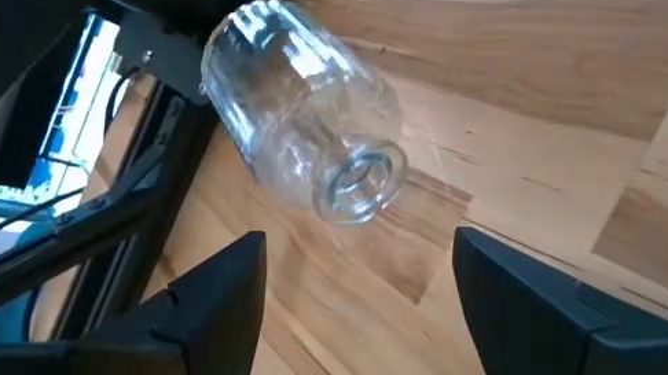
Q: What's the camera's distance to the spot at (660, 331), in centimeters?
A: 6.3 cm from the camera.
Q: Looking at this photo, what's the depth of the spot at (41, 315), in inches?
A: 16.4 in or so.
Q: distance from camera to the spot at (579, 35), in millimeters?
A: Around 143 mm.
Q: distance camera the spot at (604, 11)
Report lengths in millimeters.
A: The depth is 139 mm.
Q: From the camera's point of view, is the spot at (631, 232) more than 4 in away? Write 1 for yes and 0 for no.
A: 1
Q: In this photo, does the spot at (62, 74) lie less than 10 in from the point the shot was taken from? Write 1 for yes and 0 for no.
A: 0
